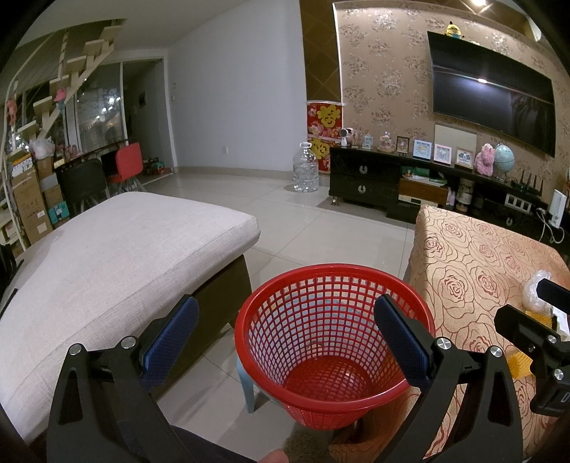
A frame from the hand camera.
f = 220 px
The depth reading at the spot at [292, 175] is two hundred eighteen centimetres.
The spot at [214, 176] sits two hundred sixty-four centimetres from the camera.
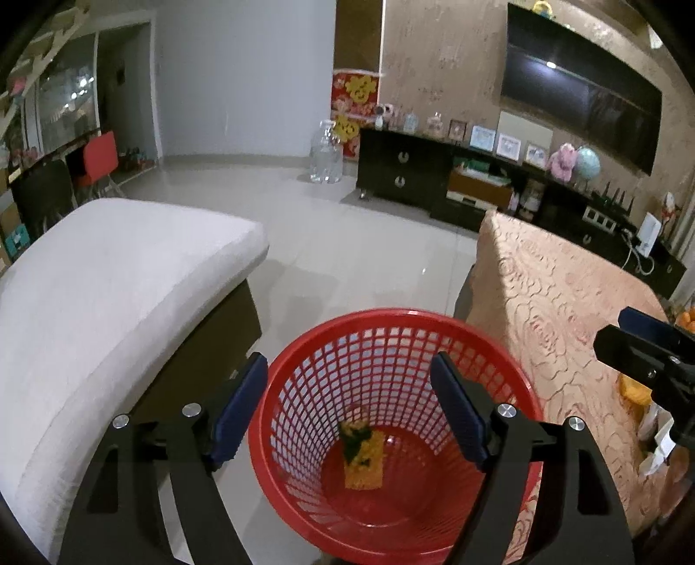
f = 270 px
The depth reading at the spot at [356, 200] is one hundred fifty-one centimetres.
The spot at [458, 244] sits one hundred twenty-two centimetres from the camera.
